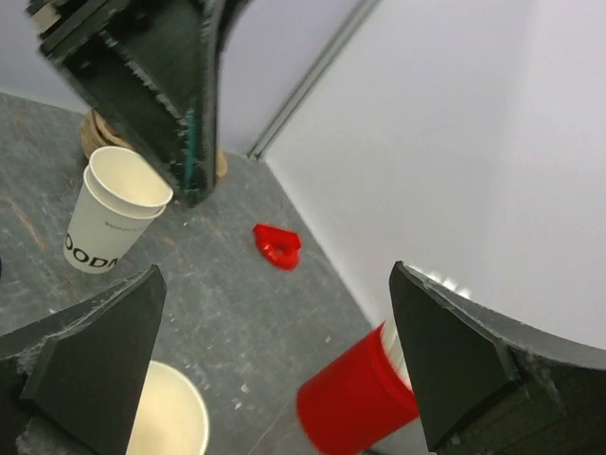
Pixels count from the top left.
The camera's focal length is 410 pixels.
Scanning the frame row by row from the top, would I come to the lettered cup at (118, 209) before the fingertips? yes
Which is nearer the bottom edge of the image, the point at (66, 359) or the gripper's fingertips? the point at (66, 359)
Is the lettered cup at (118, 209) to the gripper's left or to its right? left
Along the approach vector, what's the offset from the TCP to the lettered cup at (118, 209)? 18.4 centimetres
